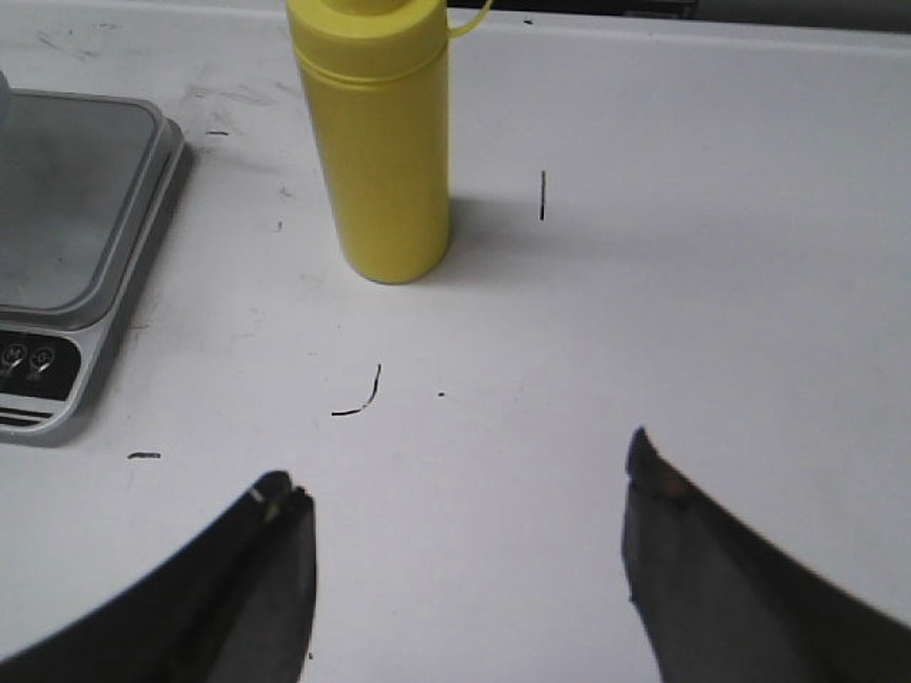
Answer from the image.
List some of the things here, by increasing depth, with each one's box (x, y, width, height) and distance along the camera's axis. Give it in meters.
1. yellow bottle: [288, 0, 202, 283]; 0.263 m
2. gray digital scale: [0, 90, 191, 350]; 0.376 m

